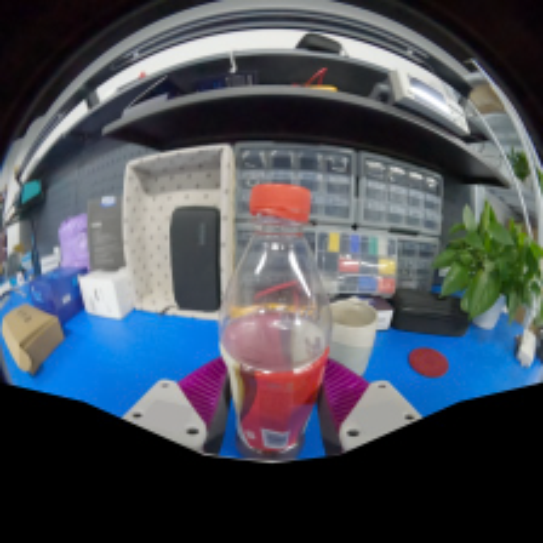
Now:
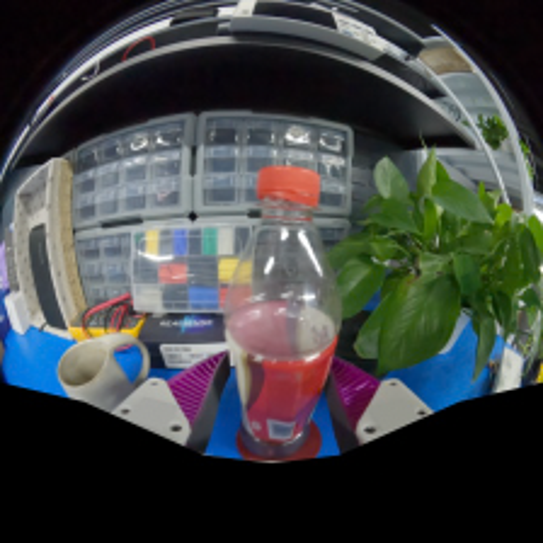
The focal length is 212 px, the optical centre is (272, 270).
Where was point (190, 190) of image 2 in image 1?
[355, 207]
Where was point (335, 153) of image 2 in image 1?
[434, 193]
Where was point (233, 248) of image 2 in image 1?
[386, 252]
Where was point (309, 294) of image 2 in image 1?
moved
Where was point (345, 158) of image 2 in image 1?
[438, 197]
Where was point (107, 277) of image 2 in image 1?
hidden
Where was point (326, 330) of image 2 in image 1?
moved
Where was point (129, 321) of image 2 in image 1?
hidden
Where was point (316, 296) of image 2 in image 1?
moved
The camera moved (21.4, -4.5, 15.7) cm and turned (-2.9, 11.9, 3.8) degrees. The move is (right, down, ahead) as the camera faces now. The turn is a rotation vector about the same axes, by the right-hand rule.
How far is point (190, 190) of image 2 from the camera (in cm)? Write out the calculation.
In image 1: (355, 207)
Lens distortion: too large to triangulate
Estimated depth ≈ 30.2 cm
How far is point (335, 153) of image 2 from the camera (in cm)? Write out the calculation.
In image 1: (434, 193)
Lens distortion: too large to triangulate
Estimated depth ≈ 32.6 cm
